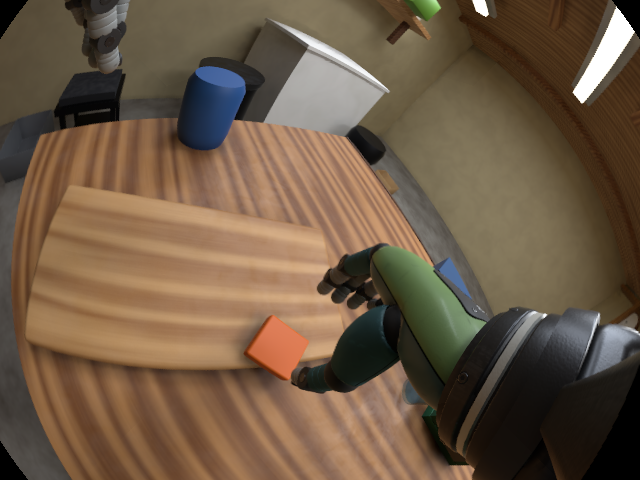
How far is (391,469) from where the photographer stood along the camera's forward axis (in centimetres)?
27.4

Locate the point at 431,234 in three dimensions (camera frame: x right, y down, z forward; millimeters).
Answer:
(1721, -85, 3229)

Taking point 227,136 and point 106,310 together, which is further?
point 227,136

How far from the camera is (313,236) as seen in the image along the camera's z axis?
17.96 inches

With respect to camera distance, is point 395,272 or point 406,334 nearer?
point 406,334

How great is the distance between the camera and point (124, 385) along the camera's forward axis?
16.8 cm

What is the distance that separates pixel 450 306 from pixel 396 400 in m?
0.449

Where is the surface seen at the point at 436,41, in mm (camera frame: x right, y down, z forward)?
(1882, -3206, 2331)

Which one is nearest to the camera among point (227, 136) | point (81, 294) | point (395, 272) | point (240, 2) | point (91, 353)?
point (395, 272)

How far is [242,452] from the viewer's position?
7.93 inches

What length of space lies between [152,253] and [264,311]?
0.186 metres

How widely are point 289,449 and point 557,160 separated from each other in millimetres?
4759

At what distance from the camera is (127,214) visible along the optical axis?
0.847 ft

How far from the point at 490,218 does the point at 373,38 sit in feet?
11.463

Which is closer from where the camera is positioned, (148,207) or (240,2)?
(148,207)

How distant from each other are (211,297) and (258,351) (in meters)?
0.098

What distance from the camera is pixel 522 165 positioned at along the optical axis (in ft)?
8.752

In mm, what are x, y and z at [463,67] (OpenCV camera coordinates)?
(2738, -3292, 2838)

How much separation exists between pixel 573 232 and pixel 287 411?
4.787 meters

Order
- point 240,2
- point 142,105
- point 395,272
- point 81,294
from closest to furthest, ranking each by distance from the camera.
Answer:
point 395,272 < point 81,294 < point 240,2 < point 142,105

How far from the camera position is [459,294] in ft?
0.273

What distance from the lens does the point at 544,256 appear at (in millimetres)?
2624

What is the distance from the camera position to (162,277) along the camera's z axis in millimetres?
255
